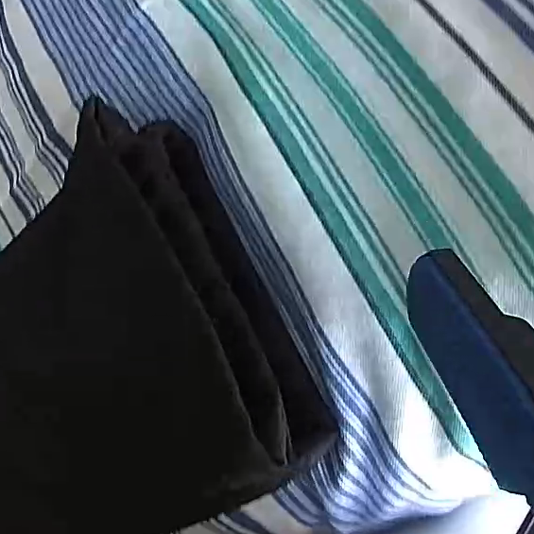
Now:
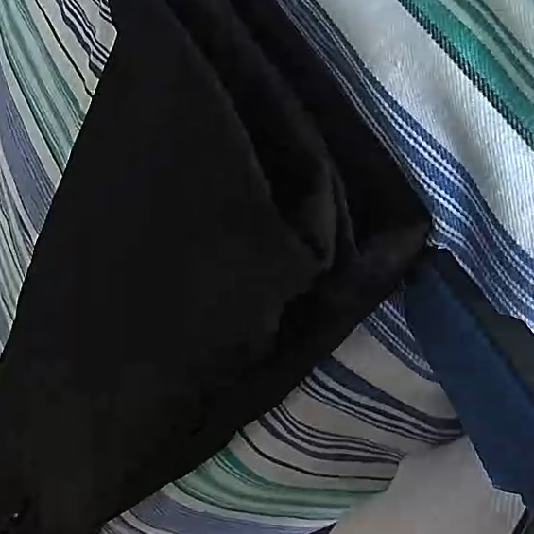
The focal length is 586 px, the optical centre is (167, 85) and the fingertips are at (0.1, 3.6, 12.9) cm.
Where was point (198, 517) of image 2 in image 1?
out of view
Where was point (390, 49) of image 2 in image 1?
[340, 314]
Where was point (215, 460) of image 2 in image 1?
out of view
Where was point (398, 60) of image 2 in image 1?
[344, 323]
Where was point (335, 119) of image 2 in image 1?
[277, 349]
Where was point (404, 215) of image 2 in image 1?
[322, 427]
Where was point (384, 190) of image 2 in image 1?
[309, 408]
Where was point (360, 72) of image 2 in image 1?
[309, 321]
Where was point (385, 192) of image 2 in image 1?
[310, 410]
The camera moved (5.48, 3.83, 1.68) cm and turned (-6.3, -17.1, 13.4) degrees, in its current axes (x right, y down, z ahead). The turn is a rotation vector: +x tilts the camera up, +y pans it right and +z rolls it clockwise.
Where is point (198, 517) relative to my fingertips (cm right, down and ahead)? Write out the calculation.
Match in image 1: out of view, so can't triangulate
Depth by eye ≈ 22.2 cm
Right of the camera ≈ 1.5 cm
Down from the camera ≈ 20.5 cm
From the fingertips = (right, down, depth) - fingertips = (1.5, 20.5, 22.2) - (0.1, 3.6, 12.9) = (1.4, 16.9, 9.3) cm
Between the fingers? no
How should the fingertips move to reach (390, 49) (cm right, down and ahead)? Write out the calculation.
Match in image 1: (340, 314)
Lens distortion: large, but it mostly cancels out here
Without the rotation = (340, 314) rotated by (6.3, 17.1, -13.4) degrees = (594, 200)
Parallax in x = 594 - 390 = 204 px
Pixels from centre = 594 - 167 = 427 px
Depth = (focal length · move right - pixels from centre · move ahead) / parallax = (586 · 5.48 - 427 · 1.68) / 204 = (3211.28 - 717.36) / 204 = 2493.92 / 204 = 12.2 cm
Right of the camera ≈ 4.9 cm
Down from the camera ≈ -0.8 cm
From the fingertips = (right, down, depth) - fingertips = (4.9, -0.8, 12.2) - (0.1, 3.6, 12.9) = (4.8, -4.4, -0.7) cm
Between the fingers? no
